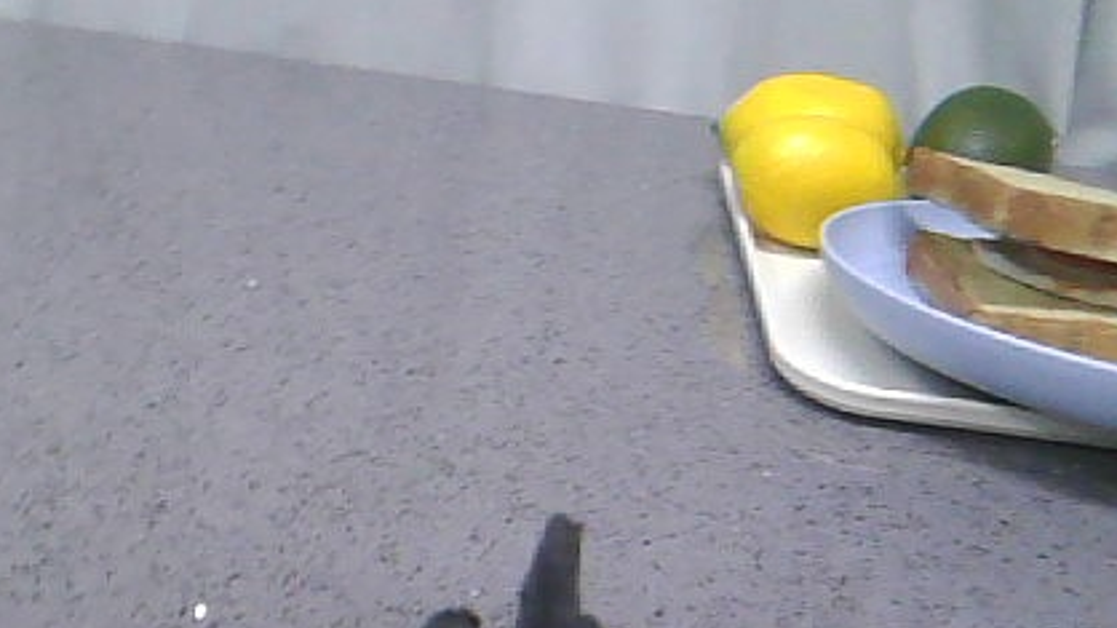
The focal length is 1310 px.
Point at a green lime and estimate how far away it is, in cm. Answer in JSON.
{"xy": [984, 121], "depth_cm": 62.2}
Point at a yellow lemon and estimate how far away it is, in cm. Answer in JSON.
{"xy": [805, 167], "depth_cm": 57.3}
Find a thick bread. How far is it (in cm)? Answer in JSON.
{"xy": [1067, 215], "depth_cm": 45.6}
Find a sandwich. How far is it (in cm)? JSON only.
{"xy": [1102, 273], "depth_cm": 49.5}
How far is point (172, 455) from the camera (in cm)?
39.1
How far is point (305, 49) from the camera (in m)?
0.773
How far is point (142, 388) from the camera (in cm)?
42.3
